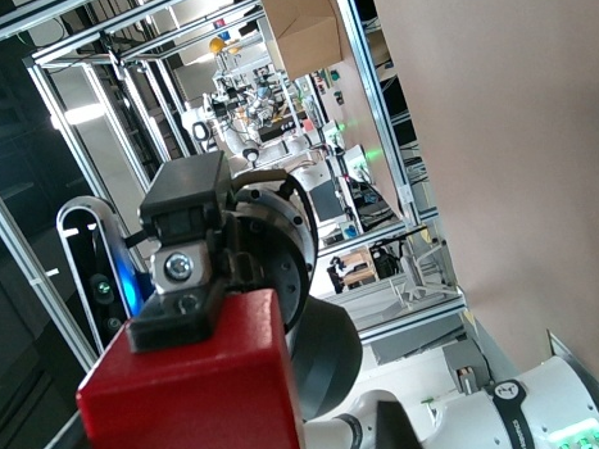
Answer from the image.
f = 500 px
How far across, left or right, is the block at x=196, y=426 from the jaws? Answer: From here, 11 millimetres left.
